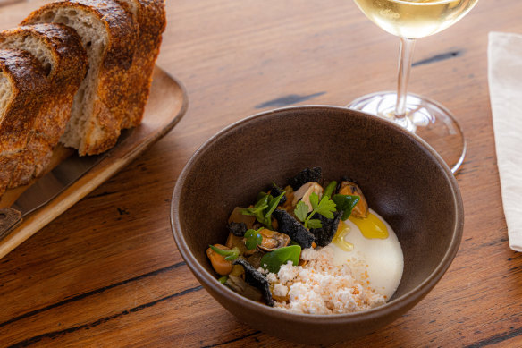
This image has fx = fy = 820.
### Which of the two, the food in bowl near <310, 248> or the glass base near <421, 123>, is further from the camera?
the glass base

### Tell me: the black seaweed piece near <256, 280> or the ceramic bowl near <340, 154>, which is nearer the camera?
the black seaweed piece

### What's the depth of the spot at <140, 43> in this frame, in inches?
~22.7 inches

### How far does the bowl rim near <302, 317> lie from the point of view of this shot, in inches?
~15.8 inches

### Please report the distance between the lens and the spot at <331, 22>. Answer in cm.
~72.5 centimetres

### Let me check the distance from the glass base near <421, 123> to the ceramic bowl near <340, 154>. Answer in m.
~0.100 metres

